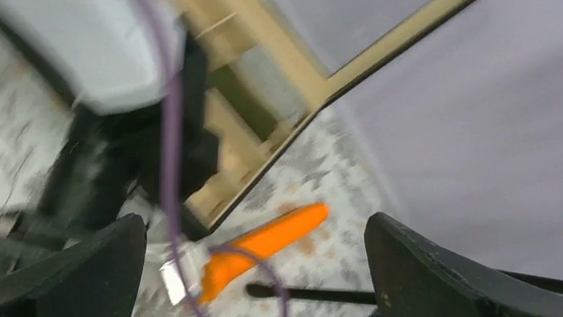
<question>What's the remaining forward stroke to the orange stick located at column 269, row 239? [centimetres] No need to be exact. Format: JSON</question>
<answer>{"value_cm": 17}</answer>
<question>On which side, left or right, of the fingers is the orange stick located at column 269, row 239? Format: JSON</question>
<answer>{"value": "right"}</answer>
